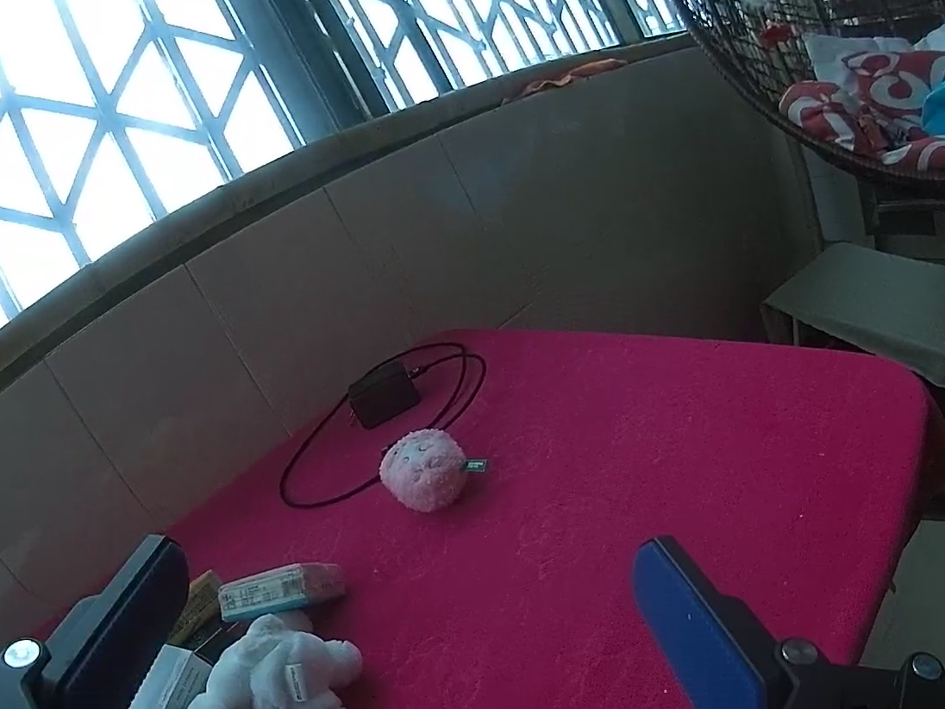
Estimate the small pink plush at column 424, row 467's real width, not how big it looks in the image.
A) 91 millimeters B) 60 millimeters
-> B
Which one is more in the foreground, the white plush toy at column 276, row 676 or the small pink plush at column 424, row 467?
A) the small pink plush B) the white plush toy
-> B
